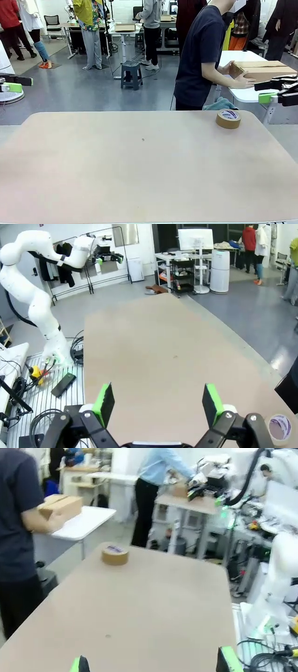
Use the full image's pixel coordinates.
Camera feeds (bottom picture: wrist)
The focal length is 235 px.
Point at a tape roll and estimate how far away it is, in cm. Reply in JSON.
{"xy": [115, 555], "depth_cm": 88.9}
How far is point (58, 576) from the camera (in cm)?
237.3
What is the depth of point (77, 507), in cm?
141.2
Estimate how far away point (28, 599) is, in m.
0.980
